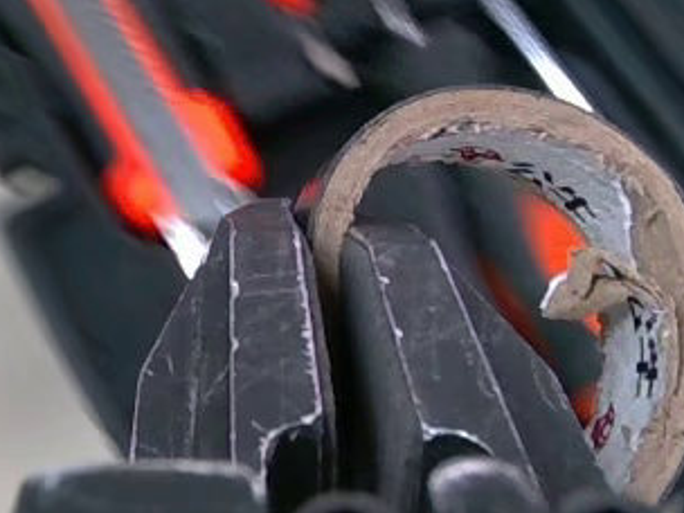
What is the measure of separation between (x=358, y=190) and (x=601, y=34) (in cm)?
12.8

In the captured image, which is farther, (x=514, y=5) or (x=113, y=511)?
(x=514, y=5)

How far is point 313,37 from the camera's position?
0.635 ft

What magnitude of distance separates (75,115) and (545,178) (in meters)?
0.108

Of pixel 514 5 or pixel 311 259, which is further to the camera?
pixel 514 5

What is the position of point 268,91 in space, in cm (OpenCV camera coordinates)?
(-1.6, -3.6, 19.1)

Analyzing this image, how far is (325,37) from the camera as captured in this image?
194 mm

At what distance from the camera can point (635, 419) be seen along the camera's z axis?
3.96 inches

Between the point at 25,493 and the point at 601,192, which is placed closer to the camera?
the point at 25,493

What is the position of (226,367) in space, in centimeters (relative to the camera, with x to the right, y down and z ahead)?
(-0.9, 0.8, 6.6)

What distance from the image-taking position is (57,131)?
175 mm

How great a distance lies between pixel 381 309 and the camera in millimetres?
73

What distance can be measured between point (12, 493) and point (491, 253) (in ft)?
0.349

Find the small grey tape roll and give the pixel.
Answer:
(554, 239)

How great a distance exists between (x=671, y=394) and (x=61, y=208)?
4.57 inches

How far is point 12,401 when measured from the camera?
0.593ft

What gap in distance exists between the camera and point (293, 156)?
192 millimetres

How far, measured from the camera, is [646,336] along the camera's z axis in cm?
10.0
